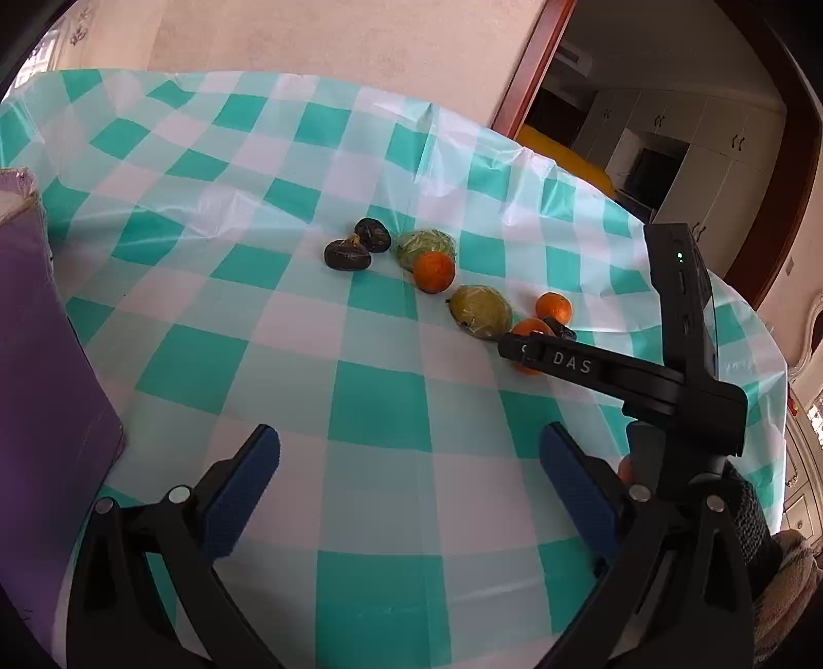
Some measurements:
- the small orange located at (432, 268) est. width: 1.5 inches
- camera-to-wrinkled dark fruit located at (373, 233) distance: 12.0 inches
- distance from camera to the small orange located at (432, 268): 10.8 inches
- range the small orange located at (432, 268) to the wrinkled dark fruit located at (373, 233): 3.1 inches
